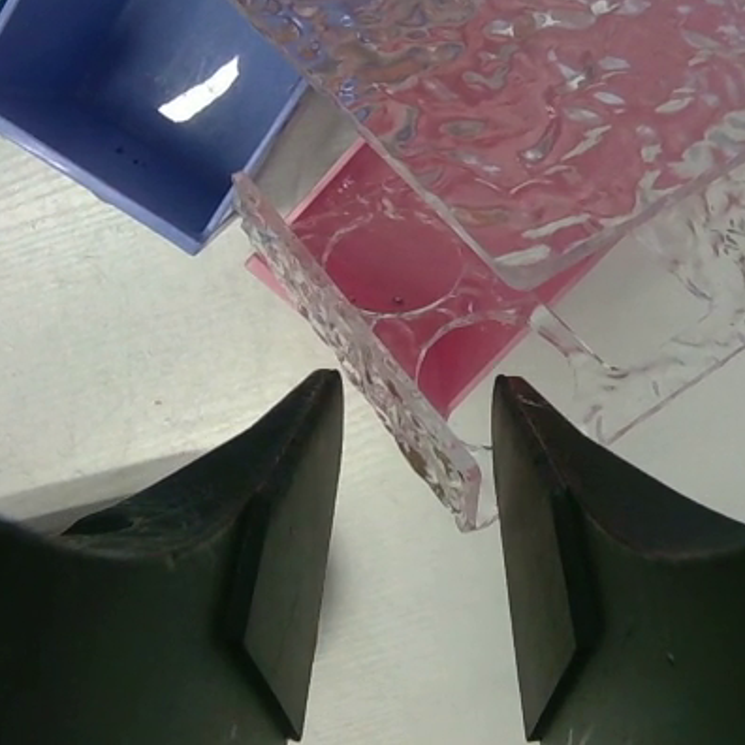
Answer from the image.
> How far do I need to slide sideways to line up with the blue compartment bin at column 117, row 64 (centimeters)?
left by 10.5 cm
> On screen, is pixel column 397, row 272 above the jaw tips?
yes
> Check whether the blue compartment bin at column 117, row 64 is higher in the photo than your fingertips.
yes
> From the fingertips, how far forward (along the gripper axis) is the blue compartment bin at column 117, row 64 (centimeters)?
14.5 cm
